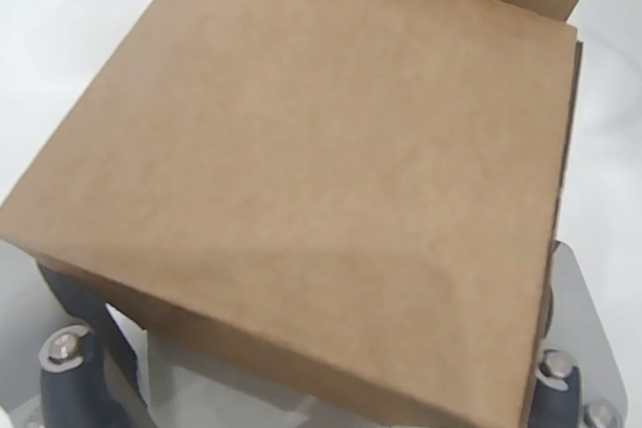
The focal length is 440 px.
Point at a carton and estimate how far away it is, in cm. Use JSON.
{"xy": [310, 176], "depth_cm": 8.3}
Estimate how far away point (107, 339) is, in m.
0.088
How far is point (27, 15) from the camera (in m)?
0.182
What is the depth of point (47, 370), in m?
0.076
